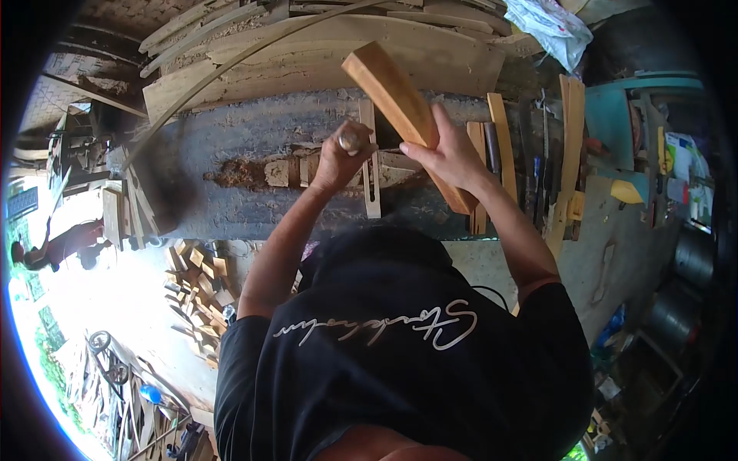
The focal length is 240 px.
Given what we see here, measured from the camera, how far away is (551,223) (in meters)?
0.560

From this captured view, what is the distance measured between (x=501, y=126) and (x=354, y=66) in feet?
1.494

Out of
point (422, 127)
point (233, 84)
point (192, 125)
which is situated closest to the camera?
point (422, 127)

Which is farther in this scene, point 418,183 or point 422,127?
point 418,183

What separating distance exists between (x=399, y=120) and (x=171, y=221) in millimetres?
771

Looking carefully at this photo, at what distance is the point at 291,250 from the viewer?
351 mm

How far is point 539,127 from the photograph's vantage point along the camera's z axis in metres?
0.515

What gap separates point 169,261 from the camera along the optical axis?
126.5 cm

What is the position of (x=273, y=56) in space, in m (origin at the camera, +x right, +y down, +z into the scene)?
(-0.387, -0.706, 0.702)

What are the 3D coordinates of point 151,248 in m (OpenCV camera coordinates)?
(-1.747, 0.136, 1.287)

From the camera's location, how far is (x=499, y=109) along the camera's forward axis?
50.0 cm

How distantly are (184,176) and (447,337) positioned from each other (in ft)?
2.588

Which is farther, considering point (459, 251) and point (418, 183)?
point (459, 251)

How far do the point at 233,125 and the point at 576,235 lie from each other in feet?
3.736

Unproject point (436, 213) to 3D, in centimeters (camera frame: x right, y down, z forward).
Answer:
(17.1, -4.6, 58.6)

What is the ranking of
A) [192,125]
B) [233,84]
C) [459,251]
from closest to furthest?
[192,125] → [233,84] → [459,251]

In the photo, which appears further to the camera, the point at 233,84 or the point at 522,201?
the point at 233,84

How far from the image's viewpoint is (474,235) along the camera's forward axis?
0.590 m

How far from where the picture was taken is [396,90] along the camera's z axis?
0.857ft

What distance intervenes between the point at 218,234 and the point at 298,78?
0.692m

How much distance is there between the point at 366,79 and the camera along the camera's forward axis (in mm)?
258

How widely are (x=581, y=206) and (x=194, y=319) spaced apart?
2.400 meters

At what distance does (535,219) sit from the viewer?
0.564m
